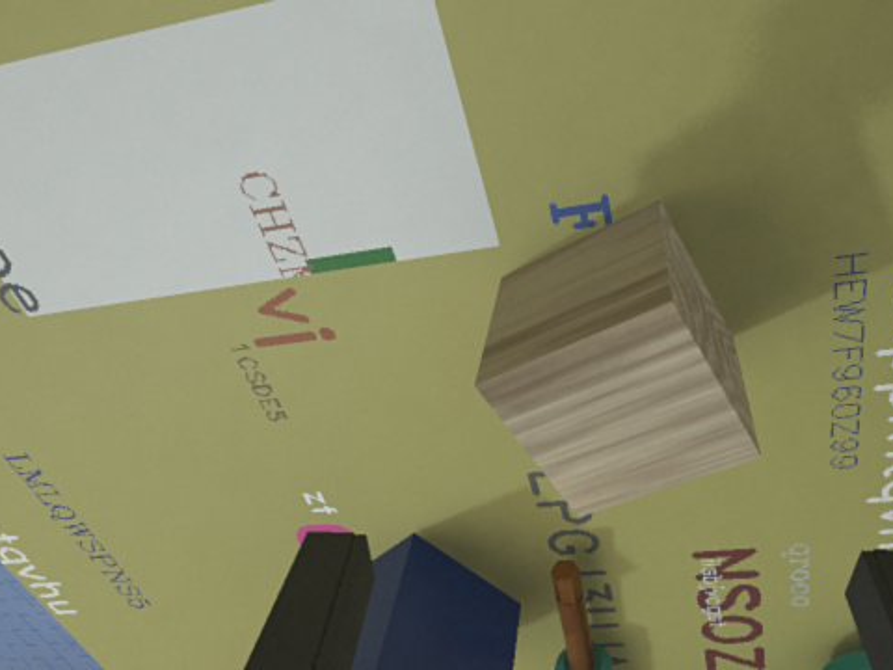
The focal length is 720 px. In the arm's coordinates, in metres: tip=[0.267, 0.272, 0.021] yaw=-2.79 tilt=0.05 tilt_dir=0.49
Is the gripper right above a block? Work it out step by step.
Block: at (616, 365)
Going straight down, the gripper lands at: (609, 455)
Gap right in the picture ~ 0.000 m
Gap up in the picture ~ 0.019 m
Picture right, in the arm's axes = (cos(yaw), sin(yaw)) = (cos(-2.79), sin(-2.79)) = (-0.939, -0.344)
Picture up, in the arm's axes = (-sin(yaw), cos(yaw)) = (0.344, -0.939)
Move = gap right * picture right + gap up * picture up = 0.000 * (-0.939, -0.344) + 0.019 * (0.344, -0.939) = (0.007, -0.018) m
Target = tip + move = (0.267, 0.272) + (0.007, -0.018) = (0.274, 0.254) m
Length of the move = sqrt(0.007**2 + (-0.018)**2) = 0.019 m
Lined up (within 0.02 m)? 0.019 < 0.02, so yes
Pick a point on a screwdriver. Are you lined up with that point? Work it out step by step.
Screwdriver: at (575, 622)
Going straight down, the gripper lands at: (609, 455)
Gap right in the picture ~ -0.004 m
Gap up in the picture ~ -0.085 m
Picture right, in the arm's axes = (cos(yaw), sin(yaw)) = (cos(-2.79), sin(-2.79)) = (-0.939, -0.344)
Picture up, in the arm's axes = (-sin(yaw), cos(yaw)) = (0.344, -0.939)
Move = gap right * picture right + gap up * picture up = -0.004 * (-0.939, -0.344) + (-0.085) * (0.344, -0.939) = (-0.025, 0.081) m
Target = tip + move = (0.267, 0.272) + (-0.025, 0.081) = (0.242, 0.353) m
Length of the move = sqrt((-0.025)**2 + 0.081**2) = 0.085 m
Lined up (within 0.02 m)? 0.085 >= 0.02, so no
